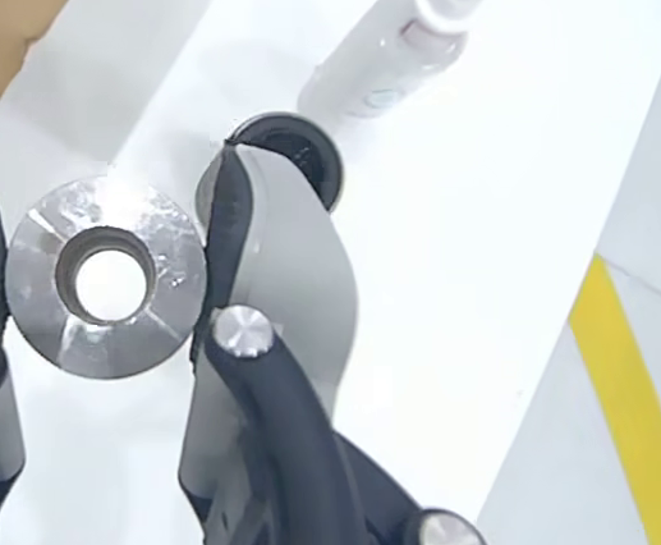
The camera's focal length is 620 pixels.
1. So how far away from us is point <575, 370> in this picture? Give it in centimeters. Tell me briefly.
110.6 centimeters.
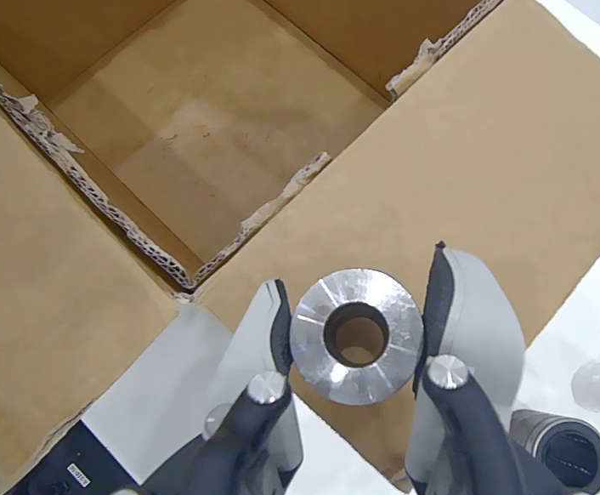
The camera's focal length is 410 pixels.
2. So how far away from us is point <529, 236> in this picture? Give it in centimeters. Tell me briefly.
17.1 centimeters.
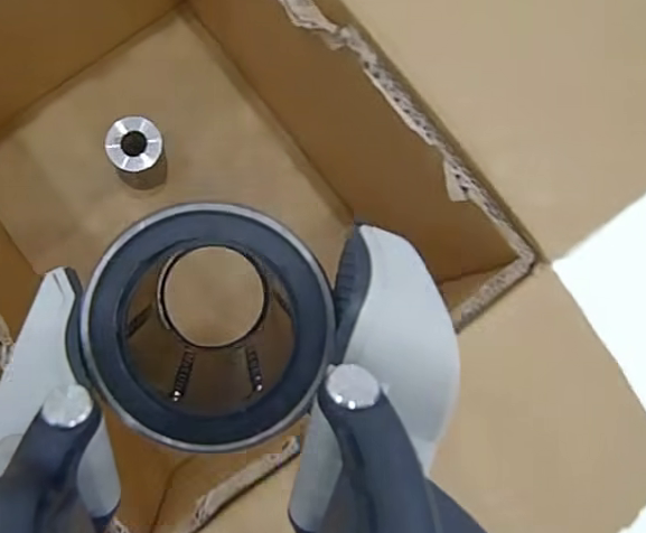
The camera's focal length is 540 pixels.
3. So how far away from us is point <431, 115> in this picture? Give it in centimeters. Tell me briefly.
26.2 centimeters.
